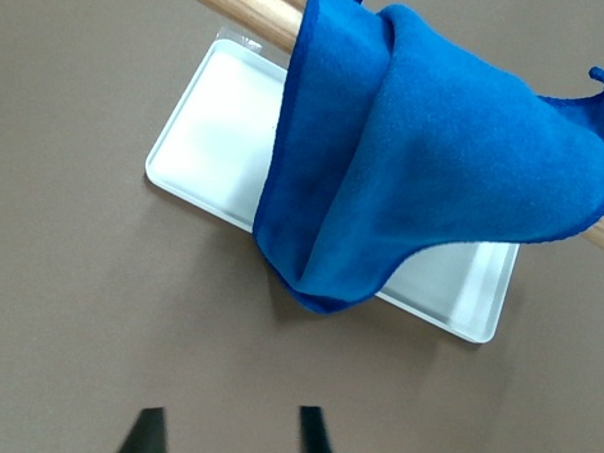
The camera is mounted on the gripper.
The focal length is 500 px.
Question: What's the camera depth reading for the point at [571, 257]?
Answer: The depth is 0.364 m.

Question: Roughly how far is the towel @ [425, 176] from the point at [309, 51] in the actual scene?
Answer: Around 0.063 m, point to point.

Question: Is it the point at [78, 227] or the towel @ [425, 176] that's farther from the camera?
Answer: Farther: the point at [78, 227]

